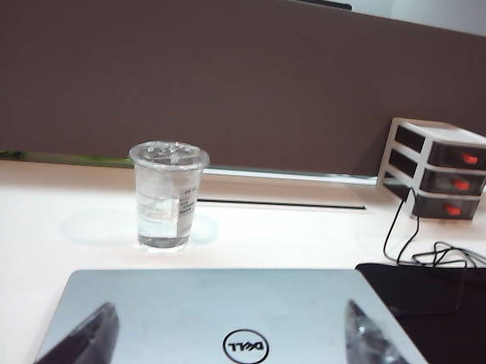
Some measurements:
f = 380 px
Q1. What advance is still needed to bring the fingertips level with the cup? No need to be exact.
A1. 32 cm

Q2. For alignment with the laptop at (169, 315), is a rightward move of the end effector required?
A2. no

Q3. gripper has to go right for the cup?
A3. no

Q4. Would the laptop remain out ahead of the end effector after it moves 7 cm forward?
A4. yes

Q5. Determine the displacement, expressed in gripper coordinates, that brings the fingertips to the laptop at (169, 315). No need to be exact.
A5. 8 cm left / 22 cm down / 18 cm forward

